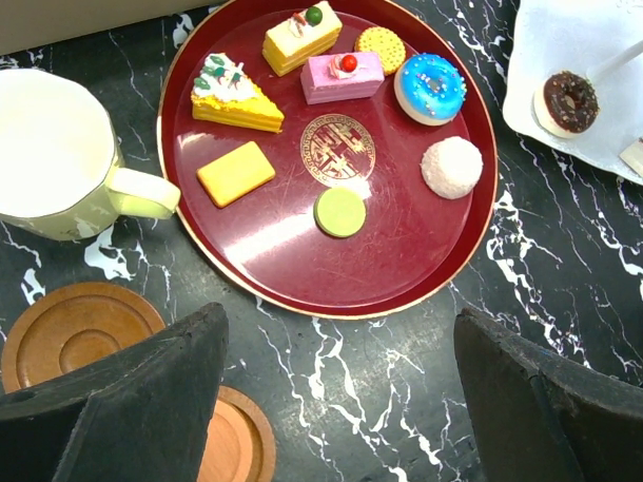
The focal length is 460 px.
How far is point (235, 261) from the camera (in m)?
0.370
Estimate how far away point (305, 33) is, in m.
0.379
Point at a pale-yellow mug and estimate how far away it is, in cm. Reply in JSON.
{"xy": [26, 147], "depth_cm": 23.9}
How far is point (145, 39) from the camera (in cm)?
37.7
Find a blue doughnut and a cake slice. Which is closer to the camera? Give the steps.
Blue doughnut: at (433, 83), depth ≈ 41.9 cm
Cake slice: at (231, 102), depth ≈ 35.5 cm
Depths: 35.5 < 41.9
Closer: cake slice
